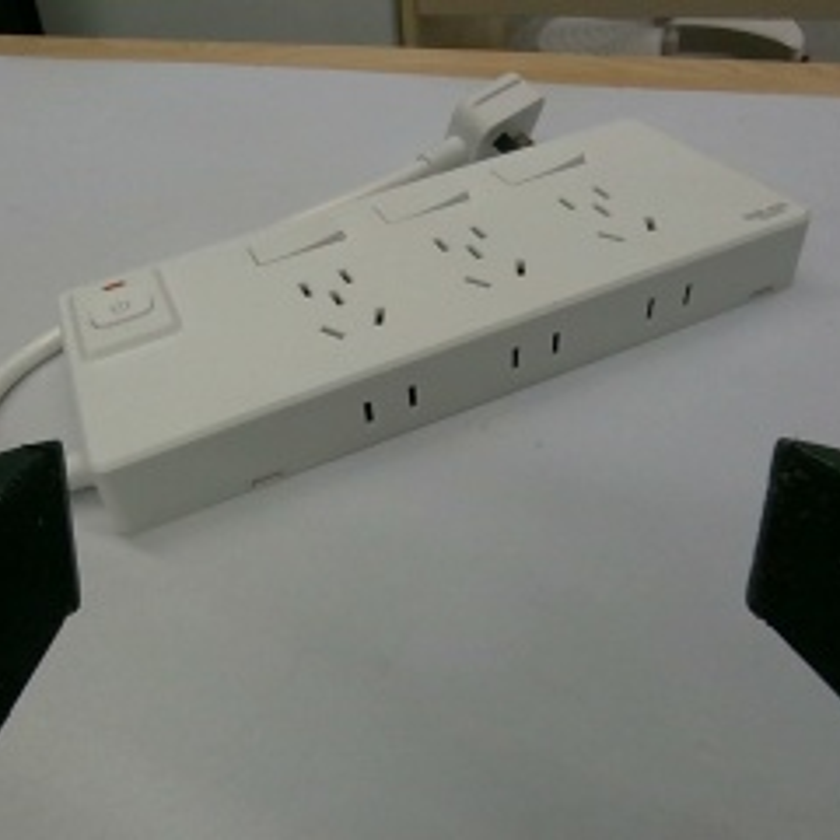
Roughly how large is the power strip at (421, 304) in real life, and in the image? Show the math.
Actual size ≈ 20.8 cm
Opposite edges: (83, 417), (767, 189)
Size in pixels = sqrt((767 - 83)^2 + (417 - 189)^2) = 721 px
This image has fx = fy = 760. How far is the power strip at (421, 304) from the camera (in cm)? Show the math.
Distance from the camera = focal length * actual size / size in pixels = 760 * 20.8 / 721 = 21.9 cm
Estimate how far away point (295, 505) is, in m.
0.194
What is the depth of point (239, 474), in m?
0.194
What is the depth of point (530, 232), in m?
0.227
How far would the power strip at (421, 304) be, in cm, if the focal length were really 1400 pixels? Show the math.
Distance from the camera = focal length * actual size / size in pixels = 1400 * 20.8 / 721 = 40.4 cm
